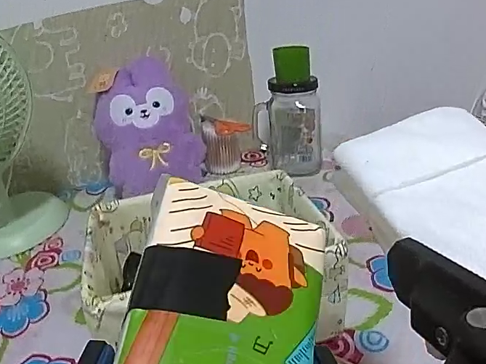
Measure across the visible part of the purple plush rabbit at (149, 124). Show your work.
Physical size ≈ 13.3 cm
Edges: (99, 140), (188, 113)
Apparent size = √((188 - 99)² + (140 - 113)²) = 93 px
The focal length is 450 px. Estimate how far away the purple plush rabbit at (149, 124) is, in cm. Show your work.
Distance = focal length · physical size / apparent size = 450 · 13.3 / 93 = 64.4 cm
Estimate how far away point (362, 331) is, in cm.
36.8
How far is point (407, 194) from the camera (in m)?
0.13
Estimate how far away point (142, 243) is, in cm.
44.5
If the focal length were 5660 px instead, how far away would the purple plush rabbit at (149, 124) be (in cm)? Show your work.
Distance = focal length · physical size / apparent size = 5660 · 13.3 / 93 = 809.4 cm
